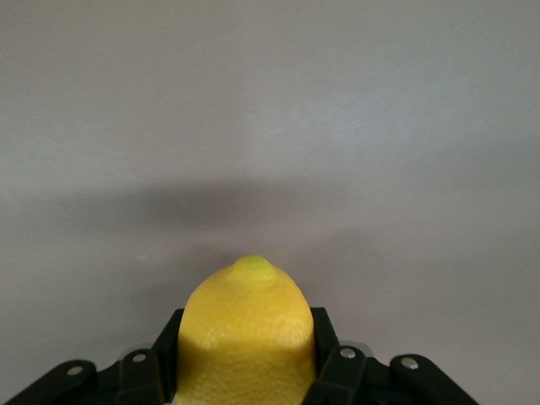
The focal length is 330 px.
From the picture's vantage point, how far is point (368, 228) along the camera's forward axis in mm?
214

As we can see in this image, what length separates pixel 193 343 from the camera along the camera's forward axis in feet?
0.419

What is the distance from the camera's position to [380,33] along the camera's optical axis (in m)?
0.199

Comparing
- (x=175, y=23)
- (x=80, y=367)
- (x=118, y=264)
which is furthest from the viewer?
(x=118, y=264)

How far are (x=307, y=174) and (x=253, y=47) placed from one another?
85 millimetres

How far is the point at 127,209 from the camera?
215 mm

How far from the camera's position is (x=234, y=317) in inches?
5.10

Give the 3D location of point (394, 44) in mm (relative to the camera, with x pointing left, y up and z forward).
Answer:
(-75, 98, 200)

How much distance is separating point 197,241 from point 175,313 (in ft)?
0.235

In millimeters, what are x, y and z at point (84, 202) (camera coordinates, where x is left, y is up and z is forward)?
(124, 1, 215)

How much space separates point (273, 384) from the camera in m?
0.122

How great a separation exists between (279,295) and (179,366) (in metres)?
0.049

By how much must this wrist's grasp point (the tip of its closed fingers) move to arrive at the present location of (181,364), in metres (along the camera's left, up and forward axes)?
(0.025, -0.003, -0.036)

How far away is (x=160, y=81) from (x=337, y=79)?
4.36 inches

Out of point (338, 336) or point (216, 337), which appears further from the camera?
point (338, 336)

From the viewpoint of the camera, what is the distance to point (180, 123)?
208 mm

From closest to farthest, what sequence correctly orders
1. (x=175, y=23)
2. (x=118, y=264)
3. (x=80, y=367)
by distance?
(x=80, y=367) → (x=175, y=23) → (x=118, y=264)

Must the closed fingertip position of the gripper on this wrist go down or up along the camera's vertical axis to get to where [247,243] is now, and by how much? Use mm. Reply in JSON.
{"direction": "up", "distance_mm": 34}

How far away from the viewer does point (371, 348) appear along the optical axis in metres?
0.225

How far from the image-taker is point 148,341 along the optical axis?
0.743ft

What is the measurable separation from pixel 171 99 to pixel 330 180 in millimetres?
113

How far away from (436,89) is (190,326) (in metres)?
0.196

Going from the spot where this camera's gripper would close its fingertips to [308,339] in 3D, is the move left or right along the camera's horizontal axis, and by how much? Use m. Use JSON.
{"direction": "right", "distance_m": 0.026}

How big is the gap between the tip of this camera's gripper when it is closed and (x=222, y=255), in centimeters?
6.4

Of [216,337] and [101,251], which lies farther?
[101,251]

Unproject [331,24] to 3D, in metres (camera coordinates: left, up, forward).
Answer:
(-0.036, 0.110, 0.199)
